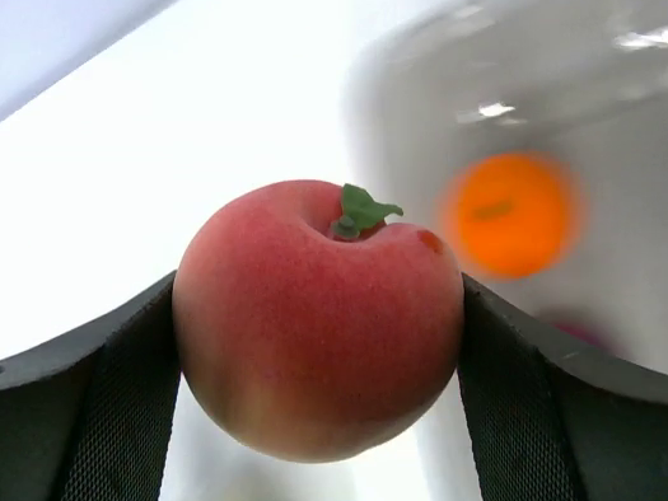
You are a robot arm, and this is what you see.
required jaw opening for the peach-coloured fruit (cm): 7
